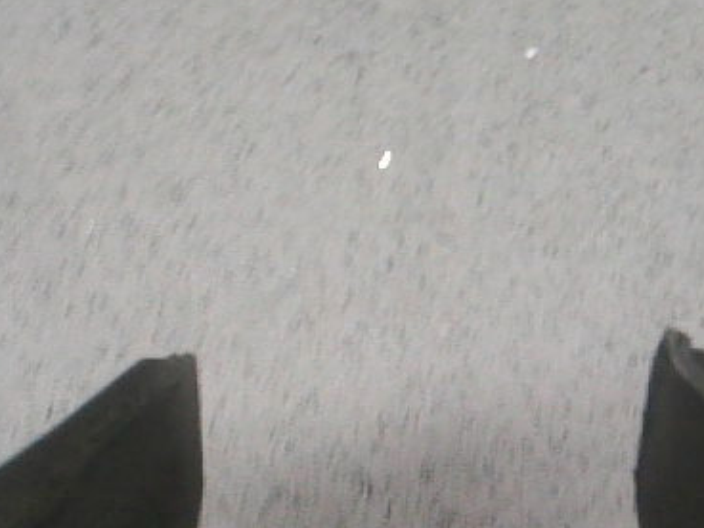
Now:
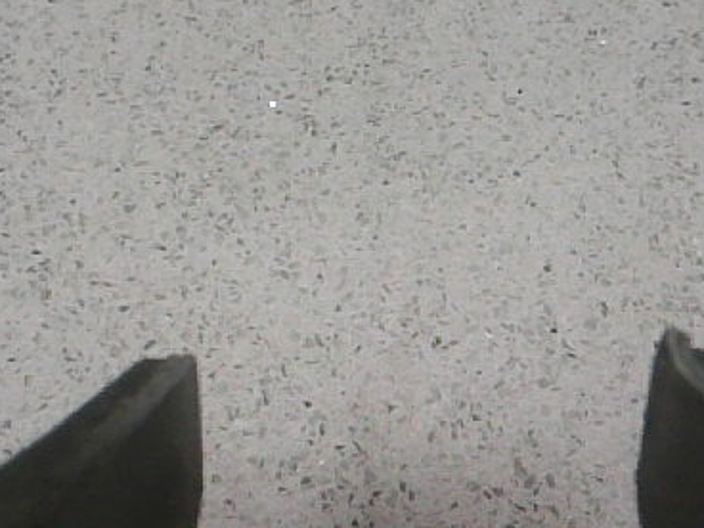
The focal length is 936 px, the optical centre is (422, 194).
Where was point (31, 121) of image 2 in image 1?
hidden
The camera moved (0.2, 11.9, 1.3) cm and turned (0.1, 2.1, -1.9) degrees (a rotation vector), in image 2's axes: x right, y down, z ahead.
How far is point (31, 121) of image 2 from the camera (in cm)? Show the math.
Same point in image 1: hidden, so can't triangulate
Depth ≈ 28.5 cm
